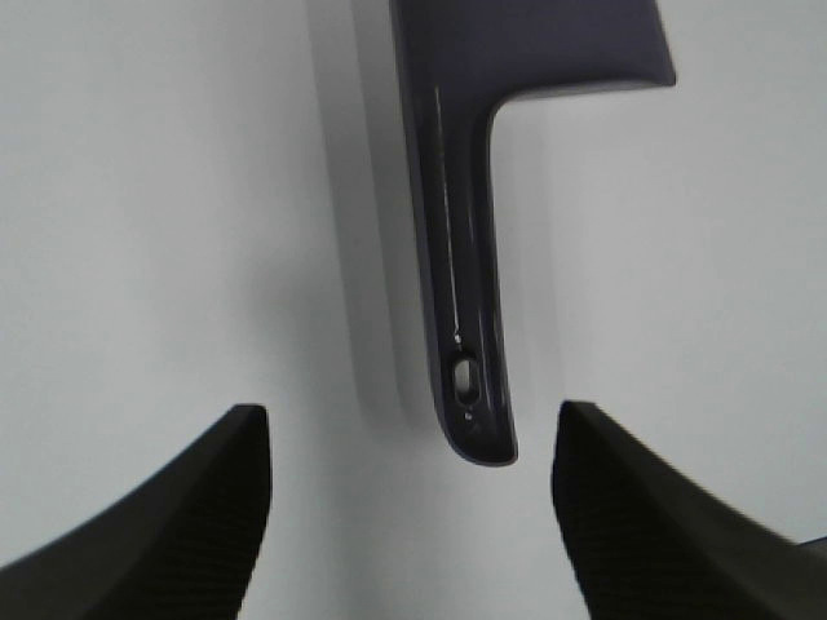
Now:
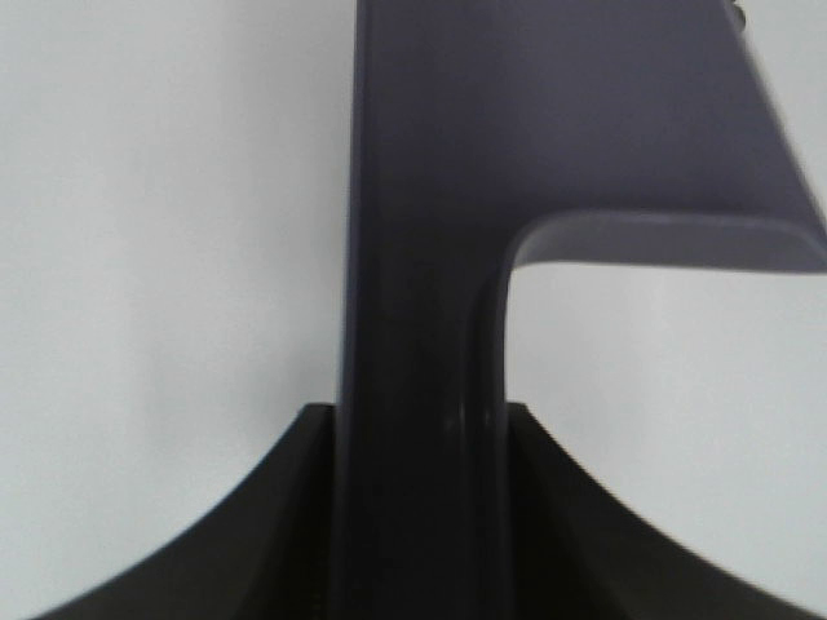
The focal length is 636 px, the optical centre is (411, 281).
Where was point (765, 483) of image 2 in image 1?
[787, 236]
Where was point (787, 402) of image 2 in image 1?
[809, 164]
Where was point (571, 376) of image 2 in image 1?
[623, 147]
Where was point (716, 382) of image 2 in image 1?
[749, 148]
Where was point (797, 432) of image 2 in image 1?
[817, 190]
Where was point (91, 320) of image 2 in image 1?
[200, 105]
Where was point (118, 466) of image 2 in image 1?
[238, 235]
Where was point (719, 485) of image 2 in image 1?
[748, 238]
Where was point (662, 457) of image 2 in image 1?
[700, 216]
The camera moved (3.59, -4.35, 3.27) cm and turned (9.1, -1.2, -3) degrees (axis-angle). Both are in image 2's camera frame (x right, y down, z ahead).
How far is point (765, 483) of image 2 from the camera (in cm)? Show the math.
Same point in image 1: (787, 236)
Lens distortion: small
With the camera's turn undone = (787, 236) rotated by (-9.1, 1.2, 3) degrees = (806, 358)
Parallax in y = 358 − 483 = -125 px
Pixels from centre = 358 − 281 = 77 px
Depth = (focal length × move down − pixels from centre × move ahead) ÷ parallax = (636 × (-4.35) − 77 × 3.27) ÷ (-125) = (-2766.6 − 251.79) ÷ (-125) = -3018.39 ÷ (-125) = 24.1 cm
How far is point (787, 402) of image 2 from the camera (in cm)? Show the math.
Same point in image 1: (809, 164)
Lens distortion: small
With the camera's turn undone = (809, 164) rotated by (-9.1, 1.2, 3) degrees = (825, 287)
Parallax in y = 287 − 402 = -115 px
Pixels from centre = 287 − 281 = 6 px
Depth = (focal length × move down − pixels from centre × move ahead) ÷ parallax = (636 × (-4.35) − 6 × 3.27) ÷ (-115) = (-2766.6 − 19.62) ÷ (-115) = -2786.22 ÷ (-115) = 24.2 cm
